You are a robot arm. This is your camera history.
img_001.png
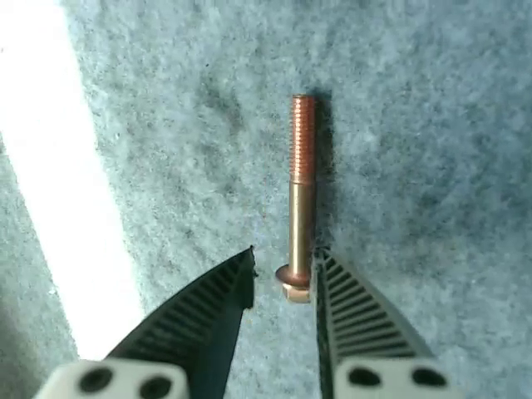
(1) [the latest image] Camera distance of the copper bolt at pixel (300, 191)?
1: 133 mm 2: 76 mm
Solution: 1
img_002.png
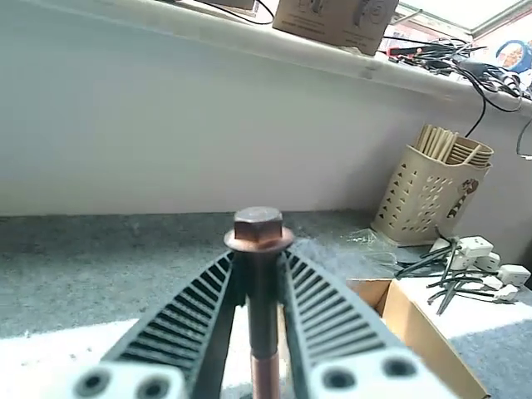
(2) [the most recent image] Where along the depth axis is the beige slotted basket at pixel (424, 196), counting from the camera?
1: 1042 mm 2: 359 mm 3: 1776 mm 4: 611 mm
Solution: 4
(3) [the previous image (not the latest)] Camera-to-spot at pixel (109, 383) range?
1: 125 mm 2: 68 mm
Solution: 2
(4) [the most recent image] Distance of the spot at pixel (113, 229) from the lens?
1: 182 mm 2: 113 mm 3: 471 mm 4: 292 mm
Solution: 3
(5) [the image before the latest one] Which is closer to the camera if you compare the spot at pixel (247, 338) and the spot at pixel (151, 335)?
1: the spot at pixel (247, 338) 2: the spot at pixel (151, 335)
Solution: 2
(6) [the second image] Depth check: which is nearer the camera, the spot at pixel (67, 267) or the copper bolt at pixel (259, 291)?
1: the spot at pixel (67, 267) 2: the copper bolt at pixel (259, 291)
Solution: 2
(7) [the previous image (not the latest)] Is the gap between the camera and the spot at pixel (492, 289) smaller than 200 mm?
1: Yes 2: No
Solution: 1
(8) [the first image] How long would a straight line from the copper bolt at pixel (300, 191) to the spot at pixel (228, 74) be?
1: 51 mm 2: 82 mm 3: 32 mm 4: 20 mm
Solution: 1
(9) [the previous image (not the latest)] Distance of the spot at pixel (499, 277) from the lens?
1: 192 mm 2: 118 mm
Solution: 2
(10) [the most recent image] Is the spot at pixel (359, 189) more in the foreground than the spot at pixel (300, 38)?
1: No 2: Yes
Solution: 1
